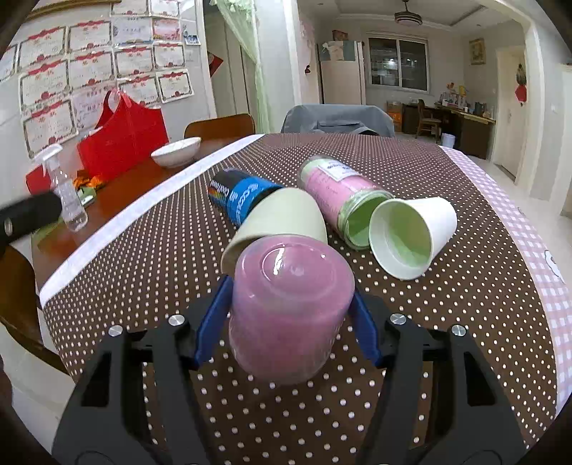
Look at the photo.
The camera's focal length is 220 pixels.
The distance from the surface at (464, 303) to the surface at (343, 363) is 4.9 inches.
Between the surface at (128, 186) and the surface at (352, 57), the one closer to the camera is the surface at (128, 186).
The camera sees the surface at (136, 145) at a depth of 28.8 inches.
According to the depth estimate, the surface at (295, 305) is 3.4 inches from the camera.
